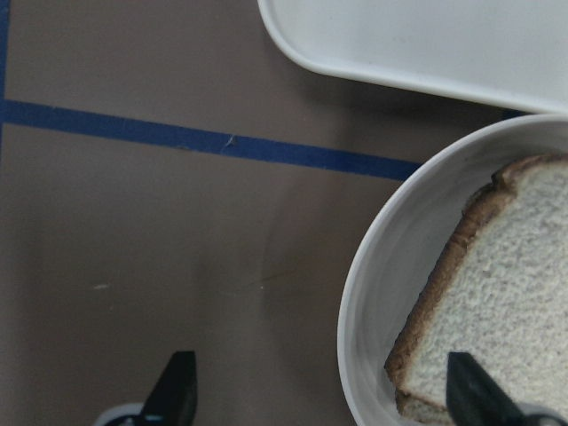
For this image, determine the depth of pixel (69, 82). (Unit: centimetres)
Answer: 17.4
I'd like the distance from the camera to pixel (540, 366). (Unit: centimetres)
Answer: 19.3
Answer this for the image: pixel (90, 39) closer to the camera than pixel (397, 221)? (Y/N)
Answer: Y
Tell me how far into the scene pixel (17, 282) sits, measured from the camera. (Unit: centimetres)
Answer: 18.5
How far away does pixel (22, 262) sit from the point where this was shot, in centimetres?
Answer: 18.4
What distance is pixel (191, 131) from the camera at, in centimetres?
Answer: 18.6
